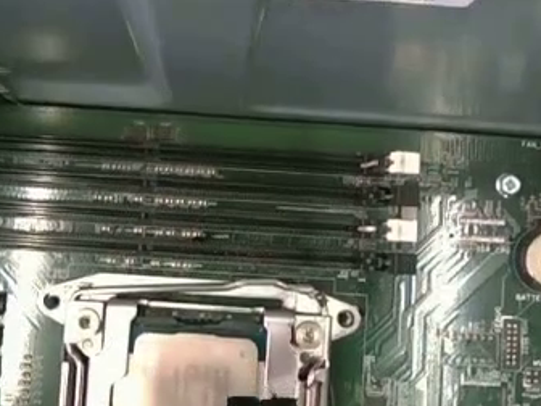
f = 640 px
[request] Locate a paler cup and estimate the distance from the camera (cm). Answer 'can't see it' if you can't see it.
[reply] can't see it
[request] Report the point-to-point distance between the spot at (311,284) and the spot at (319,26). Use cm.
[reply] ~10.3 centimetres
[request] distance from camera to the silver cpu cover seen at (308,343) (cm)? Answer 'can't see it' if you can't see it.
[reply] ~20.1 centimetres
[request] Point to the pale cpu. Answer 'can't see it' if you can't see it.
[reply] (181,392)
[request] Roughly how far is the spot at (173,34) from the spot at (313,192) in the actual scene (cm)?
[reply] ~8.8 centimetres
